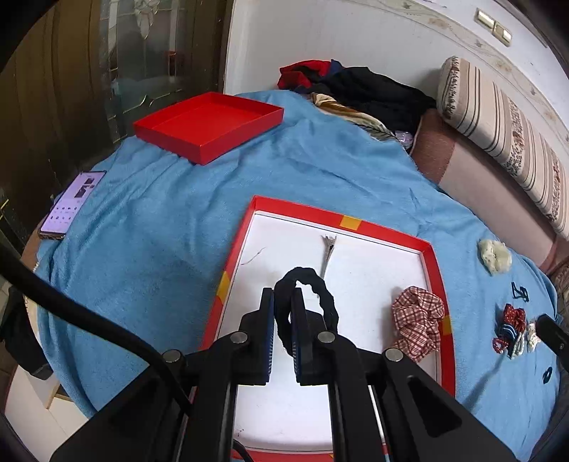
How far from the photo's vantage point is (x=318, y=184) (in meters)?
0.340

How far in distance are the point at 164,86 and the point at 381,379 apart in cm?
94.7

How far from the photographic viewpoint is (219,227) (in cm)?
24.9

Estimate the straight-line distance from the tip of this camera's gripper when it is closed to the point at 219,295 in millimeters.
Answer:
71

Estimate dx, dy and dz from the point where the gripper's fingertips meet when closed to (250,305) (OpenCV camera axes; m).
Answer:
(-0.031, 0.027, 0.066)

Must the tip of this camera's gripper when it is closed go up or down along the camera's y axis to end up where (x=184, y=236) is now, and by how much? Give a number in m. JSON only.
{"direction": "up", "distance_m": 0.037}

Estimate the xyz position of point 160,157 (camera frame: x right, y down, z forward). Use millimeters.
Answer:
(-207, -137, 309)

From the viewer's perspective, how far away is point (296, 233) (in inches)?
10.31

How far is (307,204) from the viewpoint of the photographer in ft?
0.999

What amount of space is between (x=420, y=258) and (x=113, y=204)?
1.451 ft

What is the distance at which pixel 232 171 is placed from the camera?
1.029ft

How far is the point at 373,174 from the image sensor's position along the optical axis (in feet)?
1.308

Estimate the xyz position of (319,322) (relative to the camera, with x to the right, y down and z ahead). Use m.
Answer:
(0.016, 0.037, 0.090)

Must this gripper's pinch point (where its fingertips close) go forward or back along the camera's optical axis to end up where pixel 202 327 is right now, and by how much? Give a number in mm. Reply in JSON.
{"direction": "forward", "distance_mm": 45}

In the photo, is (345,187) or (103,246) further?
(345,187)

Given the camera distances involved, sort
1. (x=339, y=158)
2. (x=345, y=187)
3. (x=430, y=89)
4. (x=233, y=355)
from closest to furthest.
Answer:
(x=233, y=355) → (x=345, y=187) → (x=339, y=158) → (x=430, y=89)

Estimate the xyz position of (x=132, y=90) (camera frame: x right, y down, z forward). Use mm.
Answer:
(-508, -498, 473)

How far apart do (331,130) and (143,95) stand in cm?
66.0

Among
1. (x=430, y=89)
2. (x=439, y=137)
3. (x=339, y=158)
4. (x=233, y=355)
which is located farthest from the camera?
(x=430, y=89)

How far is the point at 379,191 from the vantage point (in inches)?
14.47

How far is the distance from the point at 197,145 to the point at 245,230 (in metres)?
0.156

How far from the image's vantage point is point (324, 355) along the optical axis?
0.069m

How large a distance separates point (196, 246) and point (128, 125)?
2.236ft

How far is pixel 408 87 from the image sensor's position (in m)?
0.532

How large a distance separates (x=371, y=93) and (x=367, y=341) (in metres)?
0.662

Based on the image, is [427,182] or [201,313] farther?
[427,182]

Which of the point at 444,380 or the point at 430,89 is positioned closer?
the point at 444,380
